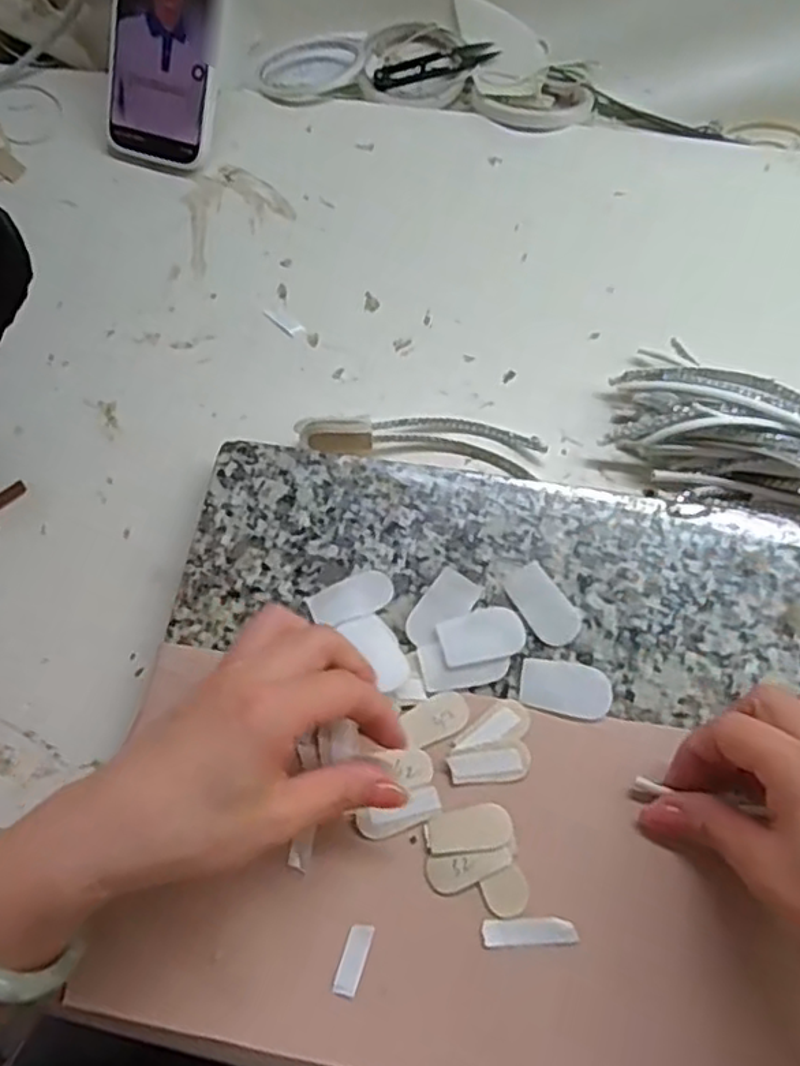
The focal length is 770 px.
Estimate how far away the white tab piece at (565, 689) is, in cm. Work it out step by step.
Opposite edges: (520, 678), (613, 700)
Actual size ~ 4.6 cm
Apparent size = sqrt((613 - 520)**2 + (700 - 678)**2) = 96 px
Distance = focal length * actual size / apparent size = 770 * 4.6 / 96 = 36.9 cm
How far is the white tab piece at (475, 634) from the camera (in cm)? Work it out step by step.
Opposite edges: (439, 644), (524, 627)
Actual size ~ 4.4 cm
Apparent size = sqrt((524 - 439)**2 + (644 - 627)**2) = 87 px
Distance = focal length * actual size / apparent size = 770 * 4.4 / 87 = 38.9 cm
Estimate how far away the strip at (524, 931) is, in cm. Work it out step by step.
Opposite edges: (480, 935), (576, 931)
Actual size ~ 4.1 cm
Apparent size = sqrt((576 - 480)**2 + (935 - 931)**2) = 96 px
Distance = focal length * actual size / apparent size = 770 * 4.1 / 96 = 32.9 cm
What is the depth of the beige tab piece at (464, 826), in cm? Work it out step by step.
Opposite edges: (423, 837), (512, 822)
Actual size ~ 4.0 cm
Apparent size = sqrt((512 - 423)**2 + (837 - 822)**2) = 90 px
Distance = focal length * actual size / apparent size = 770 * 4.0 / 90 = 34.2 cm
